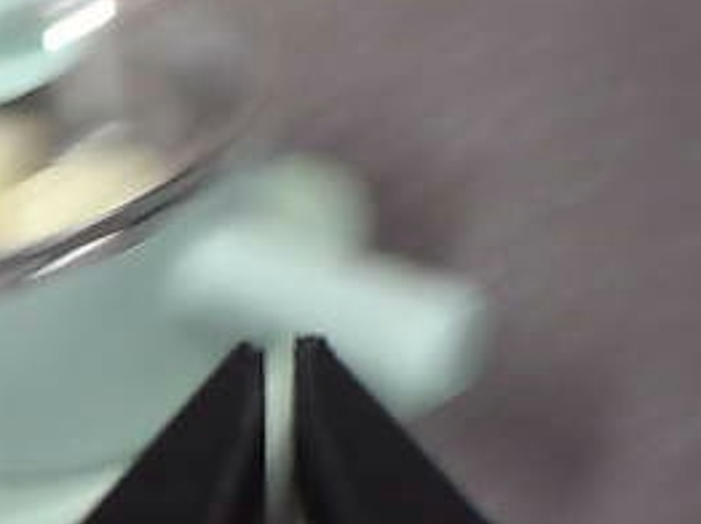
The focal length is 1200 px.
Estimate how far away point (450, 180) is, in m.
0.549
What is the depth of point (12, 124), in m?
0.403
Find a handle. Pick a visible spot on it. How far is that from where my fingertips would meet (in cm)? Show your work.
Where the fingertips would meet: pixel (282, 381), depth ≈ 12.3 cm
Handle: pixel (402, 322), depth ≈ 31.9 cm
Forward = object depth − fingertip depth = 31.9 − 12.3 = 19.6 cm
Right of the fingertips ≈ 3.3 cm
Down from the fingertips ≈ 3.1 cm
Straight-line distance = √(forward² + right² + down²) = √(19.6² + 3.3² + 3.1²) = 20.1 cm
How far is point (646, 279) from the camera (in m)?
0.485
